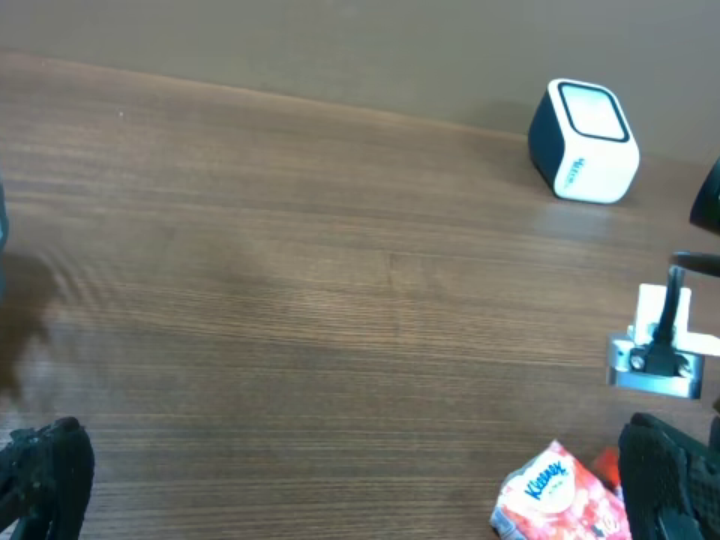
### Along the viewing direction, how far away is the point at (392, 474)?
25.2cm

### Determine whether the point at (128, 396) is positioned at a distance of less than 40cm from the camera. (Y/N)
Y

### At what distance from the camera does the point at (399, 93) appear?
59.3cm

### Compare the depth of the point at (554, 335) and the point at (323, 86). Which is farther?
The point at (323, 86)

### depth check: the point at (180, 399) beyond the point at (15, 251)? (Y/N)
N

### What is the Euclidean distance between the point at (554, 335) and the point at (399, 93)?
36.7cm

